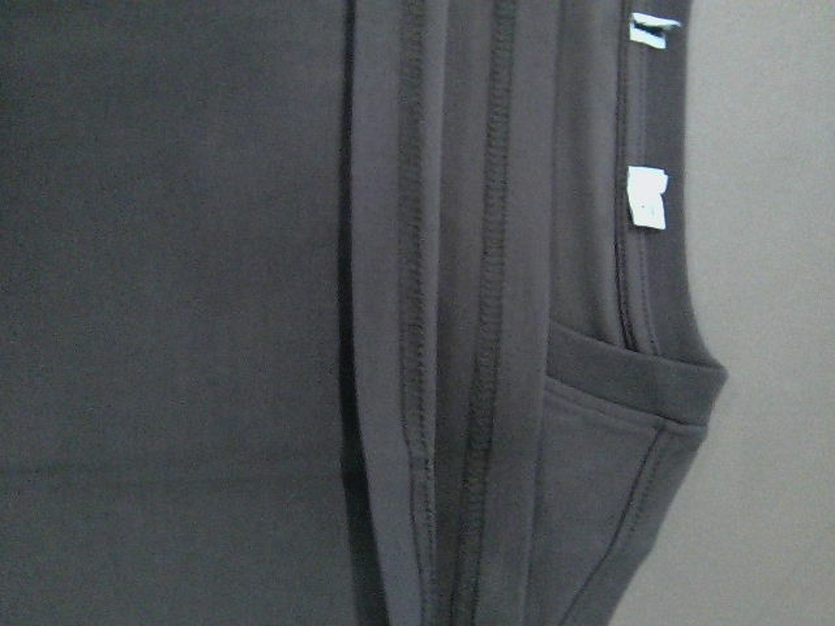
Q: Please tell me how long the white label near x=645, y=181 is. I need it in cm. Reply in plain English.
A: Judging from the image, the white label near x=645, y=181 is about 1.9 centimeters long.
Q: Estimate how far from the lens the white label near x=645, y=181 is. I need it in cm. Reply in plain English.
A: From the viewpoint of this photo, the white label near x=645, y=181 is 19.1 centimeters away.
